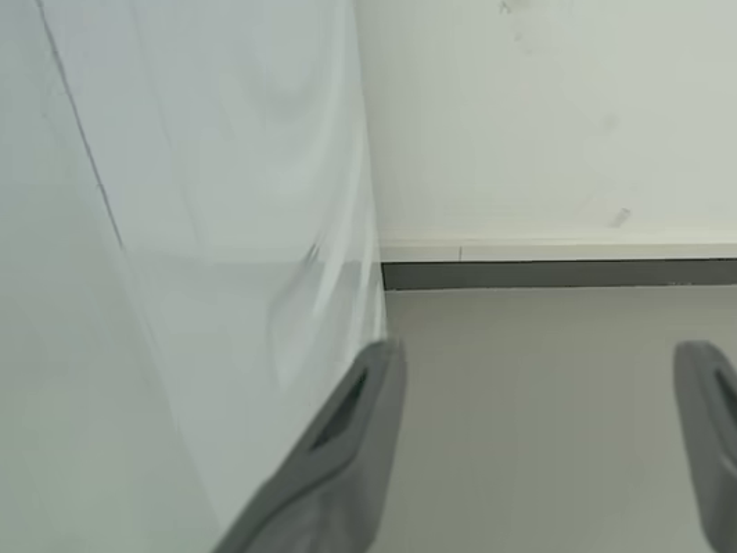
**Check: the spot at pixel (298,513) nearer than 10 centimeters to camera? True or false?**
true

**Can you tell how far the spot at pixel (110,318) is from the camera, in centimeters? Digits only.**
24.7

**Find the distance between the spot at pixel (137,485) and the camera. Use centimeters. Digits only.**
29.4

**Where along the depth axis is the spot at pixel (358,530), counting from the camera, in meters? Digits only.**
0.089

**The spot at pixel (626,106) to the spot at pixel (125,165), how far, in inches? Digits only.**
26.9

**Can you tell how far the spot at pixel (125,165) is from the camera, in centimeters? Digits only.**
23.8

